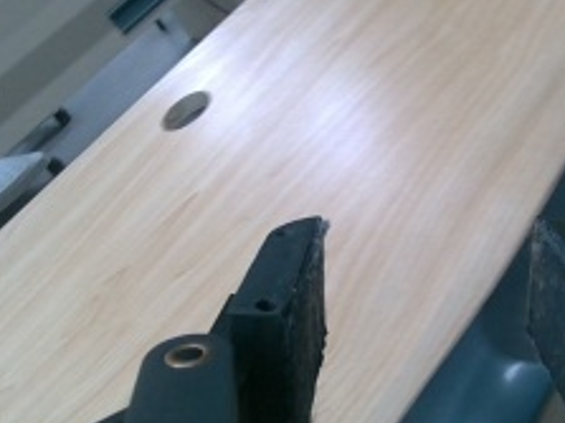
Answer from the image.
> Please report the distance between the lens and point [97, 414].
Approximately 32.7cm.
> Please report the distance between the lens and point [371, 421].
Approximately 24.0cm.
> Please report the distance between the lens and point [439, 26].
Approximately 40.3cm.
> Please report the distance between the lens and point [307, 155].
Approximately 38.2cm.
